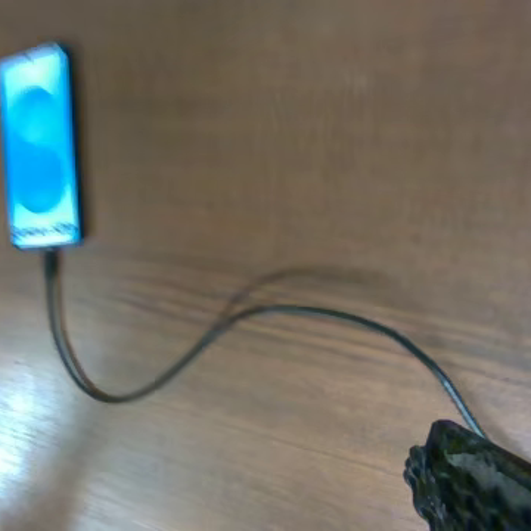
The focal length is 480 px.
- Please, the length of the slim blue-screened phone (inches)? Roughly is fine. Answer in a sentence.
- It's 6 inches long.
